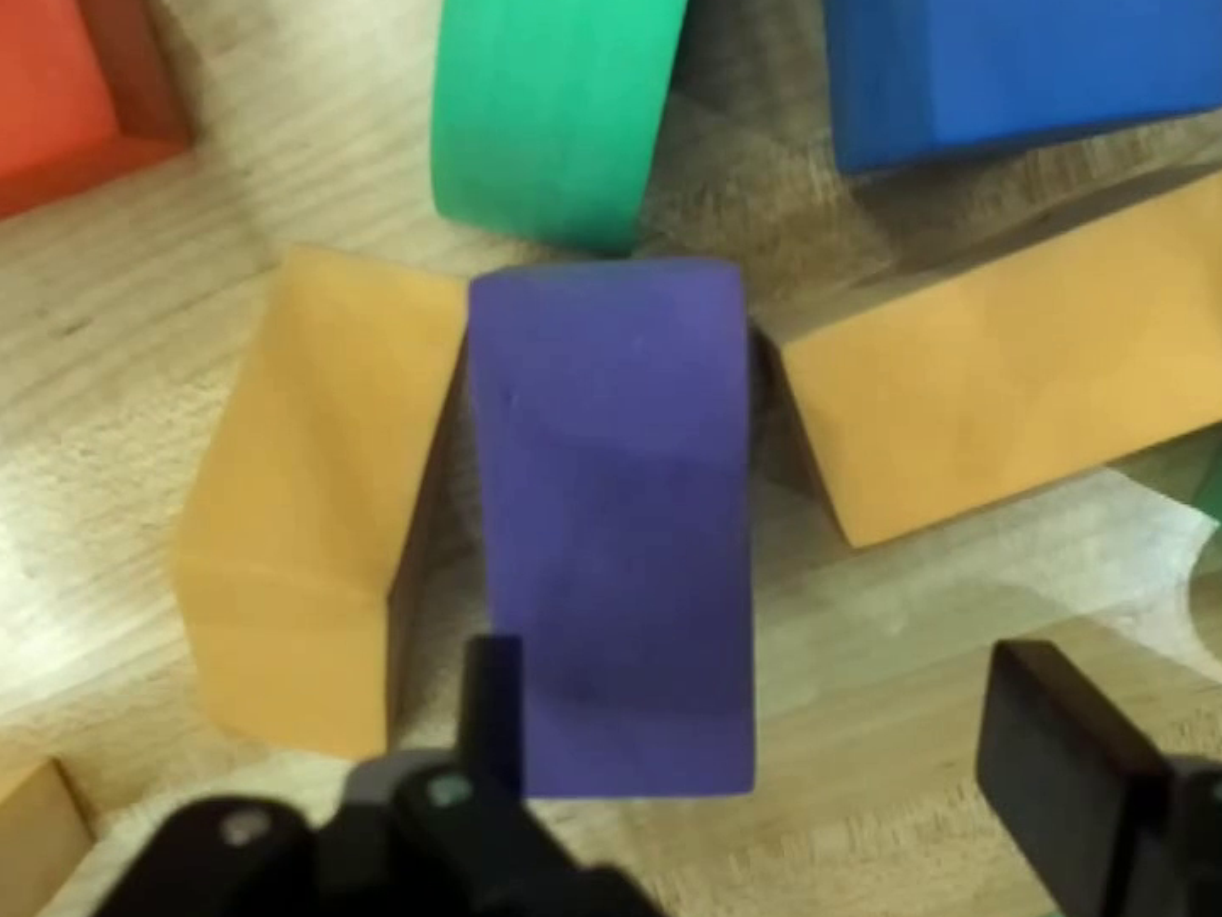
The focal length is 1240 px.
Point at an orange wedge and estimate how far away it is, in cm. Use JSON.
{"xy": [316, 505], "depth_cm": 21.6}
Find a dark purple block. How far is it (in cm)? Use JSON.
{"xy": [622, 539], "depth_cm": 18.3}
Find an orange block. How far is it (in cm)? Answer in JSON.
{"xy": [1048, 360], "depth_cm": 20.1}
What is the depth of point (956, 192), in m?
0.234
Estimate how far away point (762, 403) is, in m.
0.242
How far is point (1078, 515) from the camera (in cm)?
24.5
